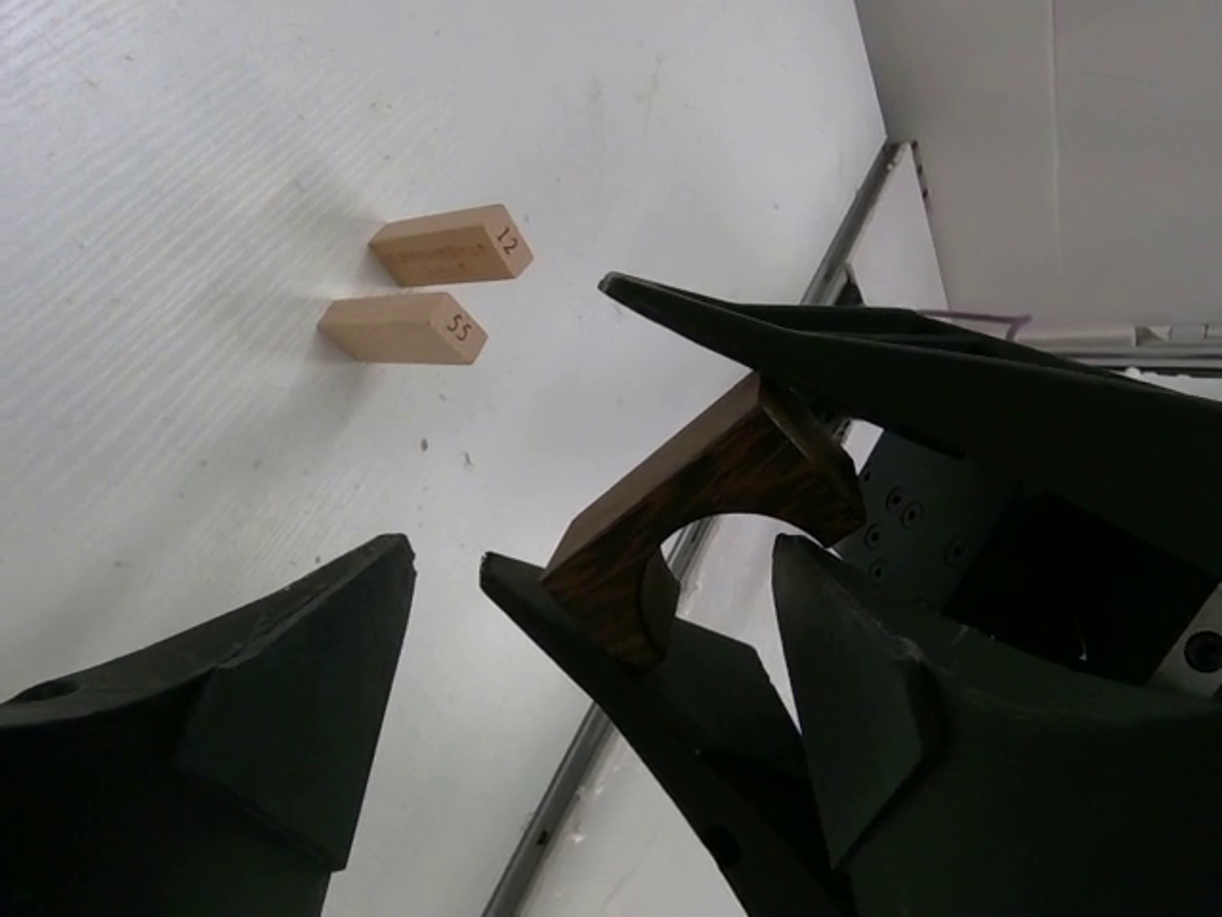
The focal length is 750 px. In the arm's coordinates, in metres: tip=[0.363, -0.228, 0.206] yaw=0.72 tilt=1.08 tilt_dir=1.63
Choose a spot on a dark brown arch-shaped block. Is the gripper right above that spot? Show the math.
Dark brown arch-shaped block: pixel (711, 493)
Spot straight below the gripper: (587, 550)
Error right in the image ≈ 0.007 m
Error up in the image ≈ 0.013 m
Image right, in the arm's axes = (cos(yaw), sin(yaw)) = (cos(0.72), sin(0.72)) = (0.752, 0.659)
Image up, in the arm's axes = (-sin(yaw), cos(yaw)) = (-0.659, 0.752)
Move = error right * image right + error up * image up = 0.007 * (0.752, 0.659) + 0.013 * (-0.659, 0.752) = (-0.003, 0.014) m
New position = tip + move = (0.363, -0.228) + (-0.003, 0.014) = (0.360, -0.214) m
Distance to move = sqrt((-0.003)^2 + 0.014^2) = 0.014 m
Lined up (within 0.02 m)? 0.014 < 0.02, so yes
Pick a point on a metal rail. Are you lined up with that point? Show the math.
Metal rail: pixel (566, 788)
Spot straight below the gripper: (587, 550)
Error right in the image ≈ 0.199 m (measured parallel to the ground, though from here the point appears left of the landing spot)
Error up in the image ≈ -0.214 m
Image right, in the arm's axes = (cos(yaw), sin(yaw)) = (cos(0.72), sin(0.72)) = (0.752, 0.659)
Image up, in the arm's axes = (-sin(yaw), cos(yaw)) = (-0.659, 0.752)
Move = error right * image right + error up * image up = 0.199 * (0.752, 0.659) + (-0.214) * (-0.659, 0.752) = (0.291, -0.030) m
New position = tip + move = (0.363, -0.228) + (0.291, -0.030) = (0.654, -0.258) m
Distance to move = sqrt(0.291^2 + (-0.030)^2) = 0.293 m
Lined up (within 0.02 m)? 0.293 >= 0.02, so no
